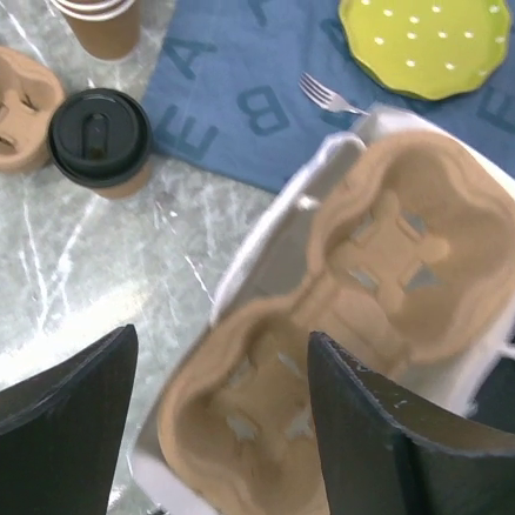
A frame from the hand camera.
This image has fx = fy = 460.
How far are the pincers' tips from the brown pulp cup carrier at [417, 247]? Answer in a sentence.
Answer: Measured from the fingertips, the brown pulp cup carrier at [417, 247] is 17.2 cm away.
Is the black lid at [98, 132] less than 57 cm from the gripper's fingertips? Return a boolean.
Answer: True
